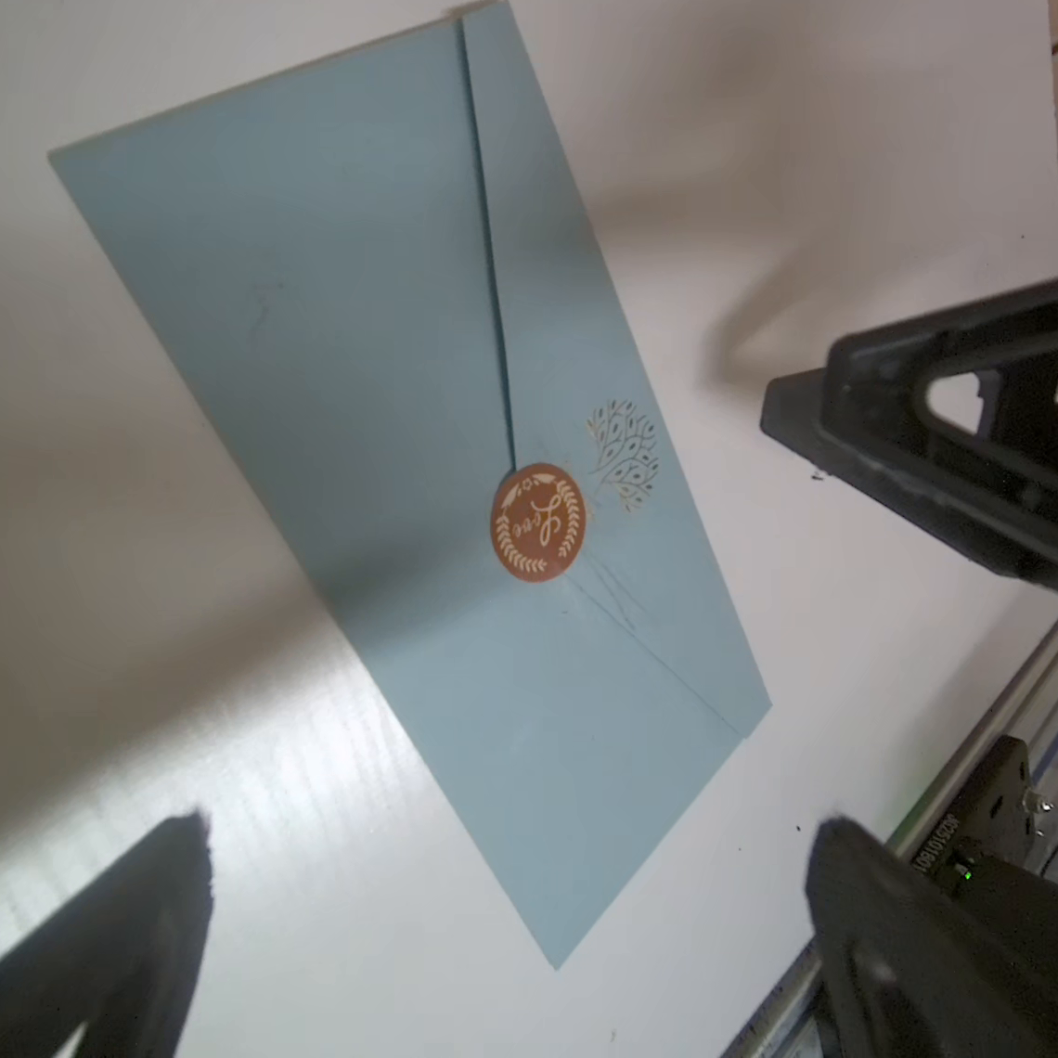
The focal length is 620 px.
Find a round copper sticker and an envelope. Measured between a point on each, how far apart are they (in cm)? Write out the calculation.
Round copper sticker: at (541, 514), depth ≈ 16.8 cm
Envelope: at (342, 232), depth ≈ 13.5 cm
Difference across the image ≈ 7.4 cm
Depth difference = 16.8 − 13.5 = 3.3 cm
Total distance = √(difference across the image² + depth difference²) = √(7.4² + 3.3²) = 8.1 cm
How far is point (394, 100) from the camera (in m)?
0.140
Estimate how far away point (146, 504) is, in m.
0.119
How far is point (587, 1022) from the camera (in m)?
0.186
